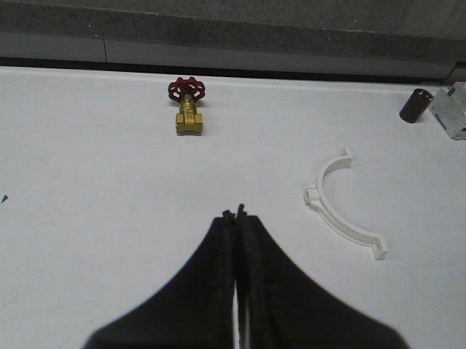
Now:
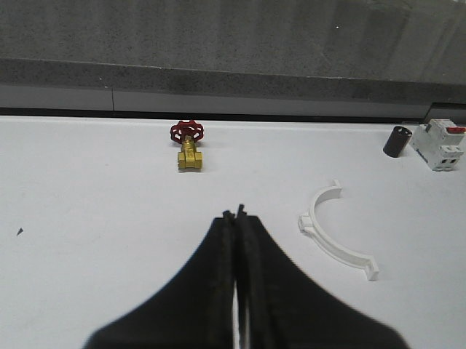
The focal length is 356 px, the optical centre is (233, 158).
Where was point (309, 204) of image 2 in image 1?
[316, 175]
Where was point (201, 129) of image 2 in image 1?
[202, 88]
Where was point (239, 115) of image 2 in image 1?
[245, 70]
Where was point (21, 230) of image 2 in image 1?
[6, 197]
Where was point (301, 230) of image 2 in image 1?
[307, 204]
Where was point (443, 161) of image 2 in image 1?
[464, 129]
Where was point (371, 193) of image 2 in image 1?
[384, 163]
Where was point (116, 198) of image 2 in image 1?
[108, 163]
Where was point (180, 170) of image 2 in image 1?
[178, 133]
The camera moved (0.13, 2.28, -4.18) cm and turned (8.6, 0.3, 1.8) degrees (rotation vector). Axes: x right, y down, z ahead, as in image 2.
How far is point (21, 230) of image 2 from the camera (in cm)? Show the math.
Same point in image 1: (6, 197)
Lens distortion: small
Corrected for the turn = (6, 197) rotated by (-8.6, -0.3, -1.8) degrees = (-1, 260)
Parallax in y = 260 − 230 = 30 px
Pixels from centre = 260 − 158 = 102 px
Depth = (focal length × move down − pixels from centre × move ahead) / parallax = (356 × 2.28 − 102 × (-4.18)) / 30 = (811.68 − (-426.36)) / 30 = 1238.04 / 30 = 41.3 cm
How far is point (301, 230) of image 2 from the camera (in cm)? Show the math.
Same point in image 1: (307, 204)
Lens distortion: small
Corrected for the turn = (307, 204) rotated by (-8.6, -0.3, -1.8) degrees = (310, 257)
Parallax in y = 257 − 230 = 27 px
Pixels from centre = 257 − 158 = 99 px
Depth = (focal length × move down − pixels from centre × move ahead) / parallax = (356 × 2.28 − 99 × (-4.18)) / 27 = (811.68 − (-413.82)) / 27 = 1225.5 / 27 = 45.4 cm
